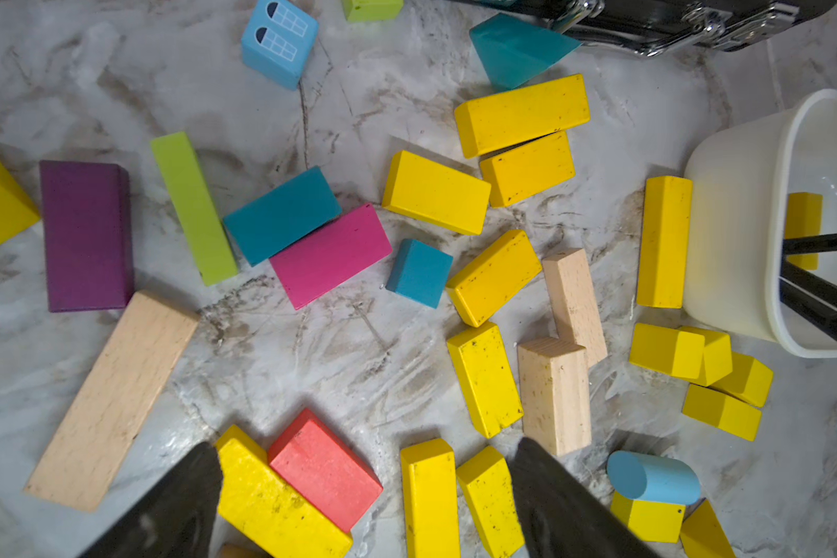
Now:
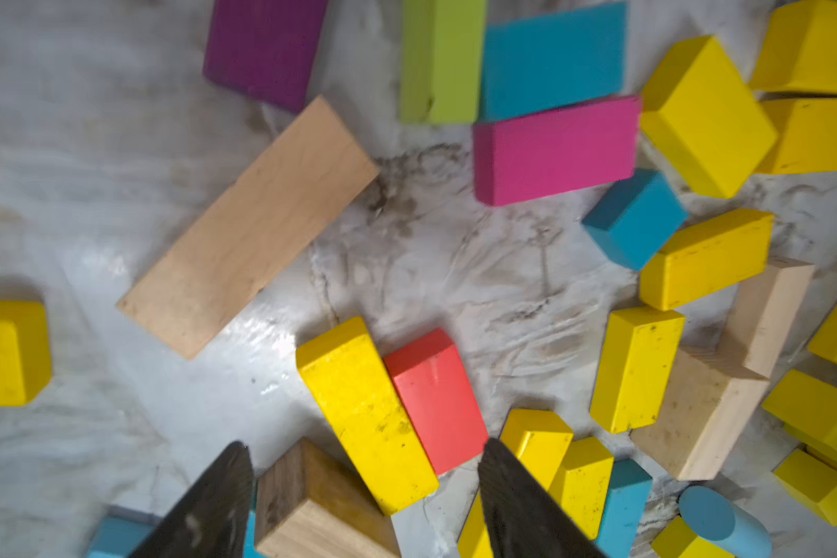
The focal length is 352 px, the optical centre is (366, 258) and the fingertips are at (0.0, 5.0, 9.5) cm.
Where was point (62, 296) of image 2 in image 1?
out of view
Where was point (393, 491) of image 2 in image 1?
out of view
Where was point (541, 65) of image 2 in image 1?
[275, 221]
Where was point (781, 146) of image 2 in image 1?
[499, 188]
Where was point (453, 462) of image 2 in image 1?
[355, 517]
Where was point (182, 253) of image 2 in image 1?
[65, 432]
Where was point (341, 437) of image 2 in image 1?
[244, 530]
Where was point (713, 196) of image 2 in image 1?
[474, 234]
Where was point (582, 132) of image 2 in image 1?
[339, 239]
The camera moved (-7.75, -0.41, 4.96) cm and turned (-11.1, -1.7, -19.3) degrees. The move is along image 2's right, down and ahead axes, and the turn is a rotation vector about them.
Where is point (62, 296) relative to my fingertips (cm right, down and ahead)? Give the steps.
Same point in image 1: out of view, so can't triangulate
Depth: about 12.0 cm
Right of the camera = (x - centre x) * depth / focal length = (62 - 366) * 12.0 / 352 = -10.4 cm
Down from the camera = (y - centre y) * depth / focal length = (296 - 258) * 12.0 / 352 = 1.3 cm
From the fingertips = (right, down, depth) - fingertips = (-10.4, 1.3, 12.0) - (0.0, 5.0, 9.5) = (-10.4, -3.7, 2.5) cm
If I closed now, would that point be between the fingertips? no
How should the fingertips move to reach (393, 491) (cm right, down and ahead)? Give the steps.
Same point in image 1: out of view, so can't triangulate
Depth: about 16.1 cm
Right of the camera: about 1.2 cm
Down from the camera: about 10.0 cm
From the fingertips = (right, down, depth) - fingertips = (1.2, 10.0, 16.1) - (0.0, 5.0, 9.5) = (1.2, 5.0, 6.6) cm
If I closed now, would that point be between the fingertips? no
